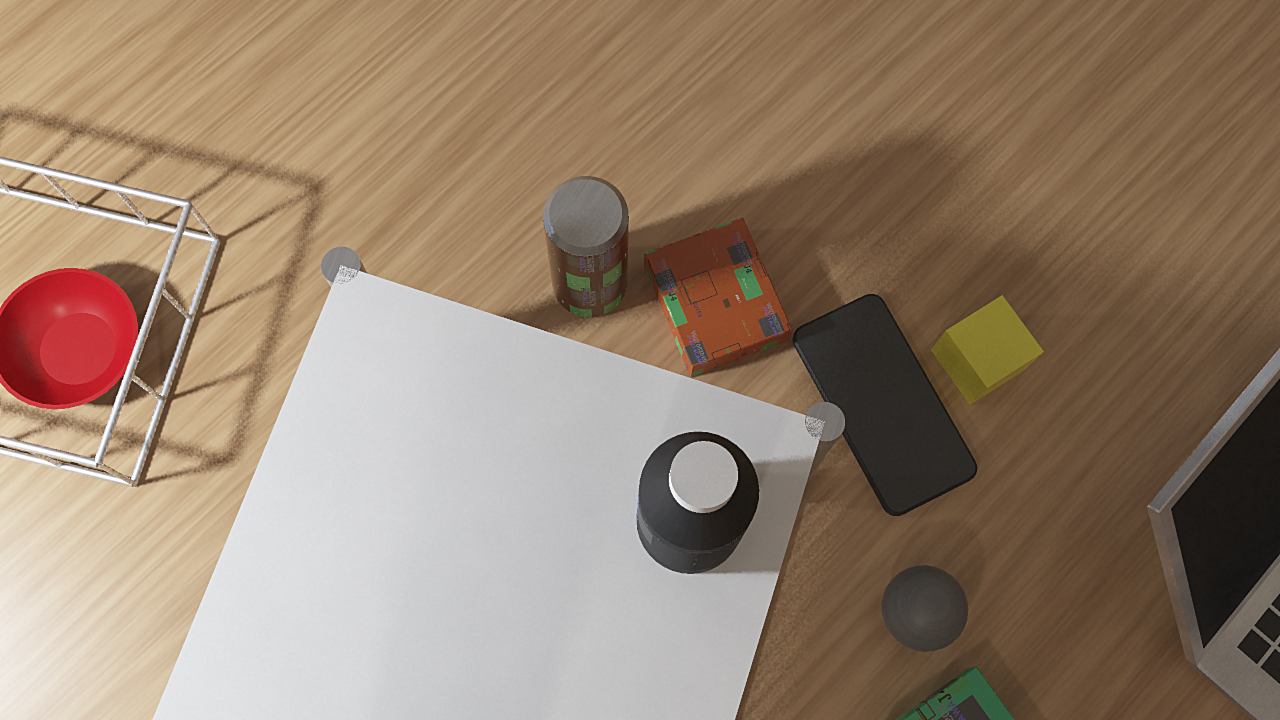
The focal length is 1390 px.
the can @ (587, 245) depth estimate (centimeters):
85.0
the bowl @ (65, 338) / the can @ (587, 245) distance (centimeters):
38.7
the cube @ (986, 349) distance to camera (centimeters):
92.7
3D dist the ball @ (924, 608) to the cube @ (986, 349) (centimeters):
18.0
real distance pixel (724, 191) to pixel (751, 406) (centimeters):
29.3
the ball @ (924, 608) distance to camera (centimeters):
87.3
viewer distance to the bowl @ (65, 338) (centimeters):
96.4
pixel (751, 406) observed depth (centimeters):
75.2
